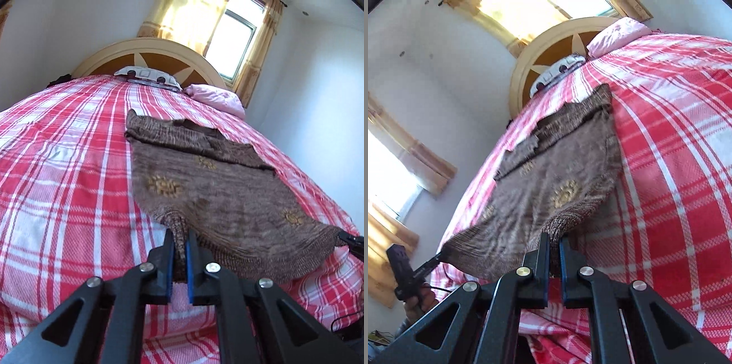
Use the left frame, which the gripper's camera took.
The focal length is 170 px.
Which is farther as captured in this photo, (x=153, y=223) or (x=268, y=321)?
(x=153, y=223)

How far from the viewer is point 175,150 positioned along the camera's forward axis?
379mm

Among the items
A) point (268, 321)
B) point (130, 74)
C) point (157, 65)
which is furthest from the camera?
point (157, 65)

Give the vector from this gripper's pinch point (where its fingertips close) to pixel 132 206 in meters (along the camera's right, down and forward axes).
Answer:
(-0.060, -0.011, 0.079)

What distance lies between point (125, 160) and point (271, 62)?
253.3 cm

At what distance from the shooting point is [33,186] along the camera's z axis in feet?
0.54

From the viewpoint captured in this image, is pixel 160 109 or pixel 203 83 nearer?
pixel 160 109

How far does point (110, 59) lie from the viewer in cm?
133.8

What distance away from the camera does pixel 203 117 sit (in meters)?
0.84

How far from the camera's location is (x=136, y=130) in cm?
36.5

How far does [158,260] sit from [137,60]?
1932 mm

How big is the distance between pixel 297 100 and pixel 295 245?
227.0 centimetres

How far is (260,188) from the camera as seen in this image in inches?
14.37

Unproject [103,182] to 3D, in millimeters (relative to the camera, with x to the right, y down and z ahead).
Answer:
(-111, 0, 224)

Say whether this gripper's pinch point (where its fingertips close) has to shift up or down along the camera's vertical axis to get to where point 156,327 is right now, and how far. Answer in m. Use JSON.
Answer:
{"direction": "down", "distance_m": 0.096}

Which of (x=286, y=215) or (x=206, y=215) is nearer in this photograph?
(x=206, y=215)

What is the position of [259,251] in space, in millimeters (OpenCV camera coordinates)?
(111, 99, 211)

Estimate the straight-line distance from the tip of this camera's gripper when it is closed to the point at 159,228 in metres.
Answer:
0.07

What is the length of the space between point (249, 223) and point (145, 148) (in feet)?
0.80

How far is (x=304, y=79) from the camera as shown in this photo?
4.961ft

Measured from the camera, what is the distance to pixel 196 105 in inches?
43.77

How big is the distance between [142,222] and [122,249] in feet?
0.14

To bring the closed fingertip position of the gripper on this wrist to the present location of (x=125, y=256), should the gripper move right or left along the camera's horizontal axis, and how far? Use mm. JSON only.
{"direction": "left", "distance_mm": 54}

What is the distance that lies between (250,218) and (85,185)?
0.850 ft

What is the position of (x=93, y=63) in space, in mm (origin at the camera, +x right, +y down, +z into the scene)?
(-927, -1264, 1313)

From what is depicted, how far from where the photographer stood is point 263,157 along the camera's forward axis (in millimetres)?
654

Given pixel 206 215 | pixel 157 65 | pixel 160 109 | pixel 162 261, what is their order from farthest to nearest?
pixel 157 65 > pixel 160 109 > pixel 206 215 > pixel 162 261
